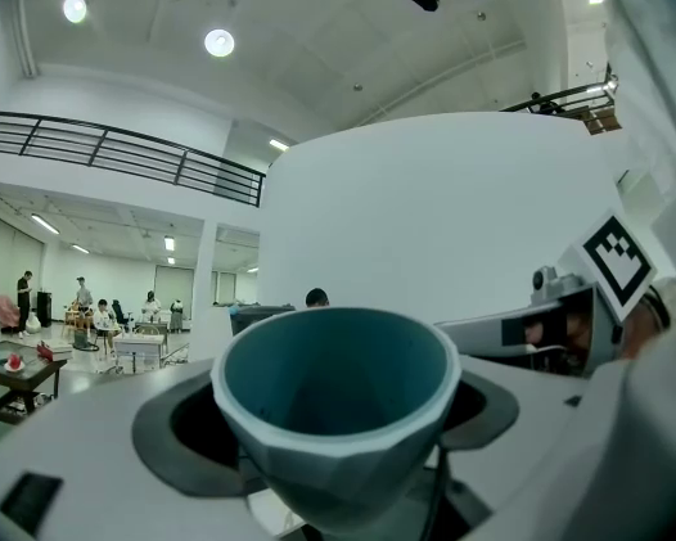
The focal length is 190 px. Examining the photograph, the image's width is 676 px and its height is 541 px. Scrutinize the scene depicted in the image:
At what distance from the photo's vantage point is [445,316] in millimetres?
1165

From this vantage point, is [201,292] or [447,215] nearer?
[447,215]

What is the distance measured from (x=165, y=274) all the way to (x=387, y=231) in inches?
284.65

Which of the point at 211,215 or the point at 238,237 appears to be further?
the point at 238,237

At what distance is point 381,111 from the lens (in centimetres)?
428.9

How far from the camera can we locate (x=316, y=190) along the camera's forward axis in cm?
222.7

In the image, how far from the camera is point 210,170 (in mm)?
2881

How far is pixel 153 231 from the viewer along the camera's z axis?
9.788 ft

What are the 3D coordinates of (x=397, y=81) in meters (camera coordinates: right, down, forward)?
(1.530, -4.629, 3.489)

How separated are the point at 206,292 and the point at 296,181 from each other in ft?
7.136

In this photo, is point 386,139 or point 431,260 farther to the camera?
point 386,139

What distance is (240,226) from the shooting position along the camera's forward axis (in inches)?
121.56

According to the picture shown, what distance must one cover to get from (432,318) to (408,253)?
1.586 feet

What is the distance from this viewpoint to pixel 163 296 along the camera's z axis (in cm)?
513.4

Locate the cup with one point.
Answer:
(337, 402)

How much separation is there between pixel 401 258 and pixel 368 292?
0.388 meters

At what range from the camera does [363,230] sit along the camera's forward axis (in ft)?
5.541

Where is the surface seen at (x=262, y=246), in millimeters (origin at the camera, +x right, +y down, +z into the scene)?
(-1255, -402, 3093)
